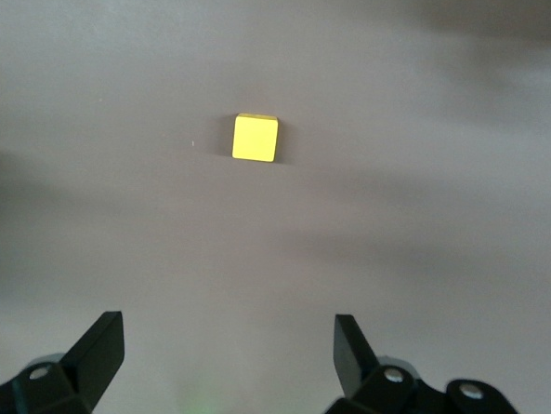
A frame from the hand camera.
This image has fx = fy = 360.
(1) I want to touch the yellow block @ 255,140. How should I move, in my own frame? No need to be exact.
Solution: 1 centimeter right, 9 centimeters up, 27 centimeters forward
